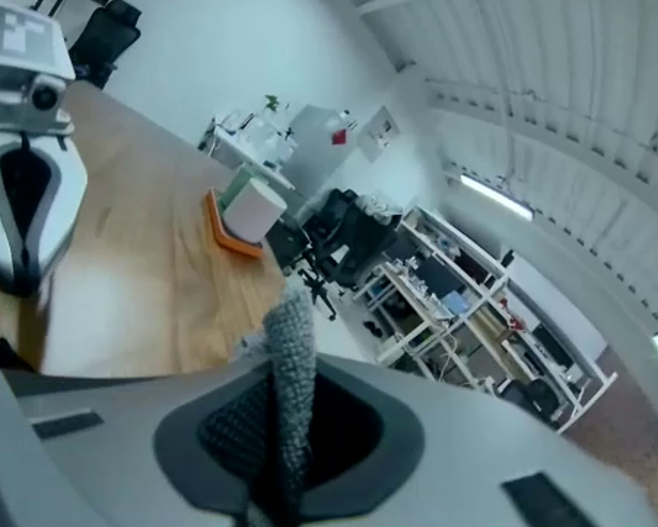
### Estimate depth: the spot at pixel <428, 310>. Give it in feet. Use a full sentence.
The picture puts the spot at pixel <428, 310> at a depth of 7.2 ft.

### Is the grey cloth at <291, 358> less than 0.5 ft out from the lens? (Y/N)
Y.

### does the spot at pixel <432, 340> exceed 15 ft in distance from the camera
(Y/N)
N.

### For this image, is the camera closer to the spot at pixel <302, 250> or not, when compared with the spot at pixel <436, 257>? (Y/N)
Y.

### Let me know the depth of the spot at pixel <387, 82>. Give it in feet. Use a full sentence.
The scene depth at the spot at pixel <387, 82> is 6.8 ft.

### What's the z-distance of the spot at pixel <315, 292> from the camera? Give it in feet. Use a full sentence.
From the viewpoint of this photo, the spot at pixel <315, 292> is 6.8 ft away.

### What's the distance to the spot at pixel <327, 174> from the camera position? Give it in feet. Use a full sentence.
Relative to the camera, the spot at pixel <327, 174> sits at a depth of 7.0 ft.

